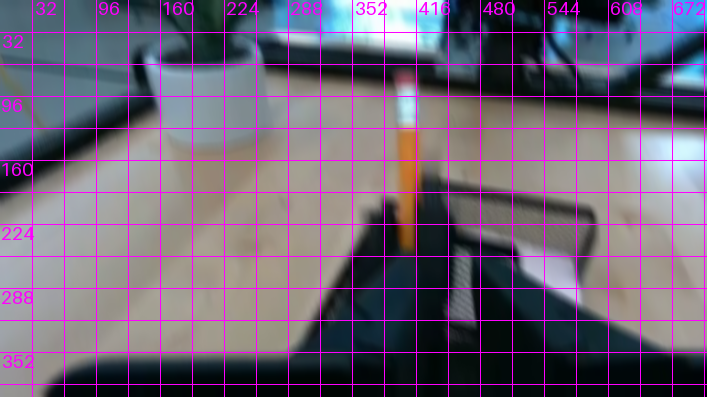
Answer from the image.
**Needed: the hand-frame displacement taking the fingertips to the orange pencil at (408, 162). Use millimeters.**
8 mm left, then 18 mm up, then 36 mm forward

